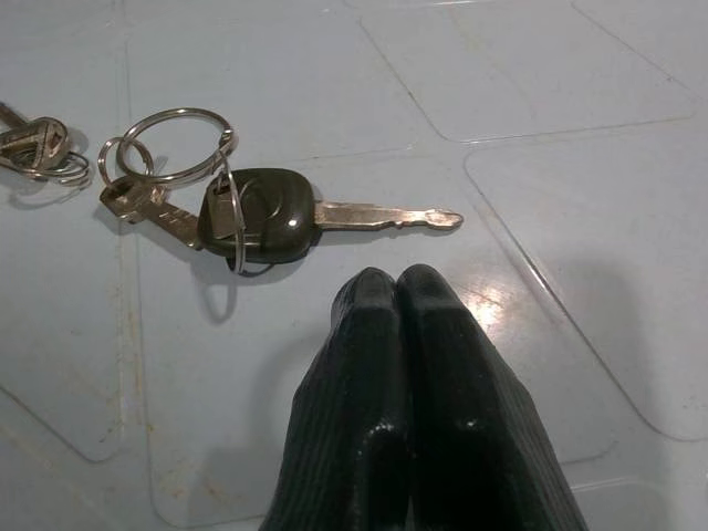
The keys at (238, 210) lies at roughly twelve centimetres from the camera.
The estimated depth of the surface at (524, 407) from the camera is seven centimetres.
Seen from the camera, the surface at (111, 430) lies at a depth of ten centimetres.
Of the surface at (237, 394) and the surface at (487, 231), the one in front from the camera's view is the surface at (237, 394).
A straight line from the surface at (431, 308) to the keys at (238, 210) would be six centimetres long.
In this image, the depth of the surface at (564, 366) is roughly eleven centimetres.
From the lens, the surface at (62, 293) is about twelve centimetres away.
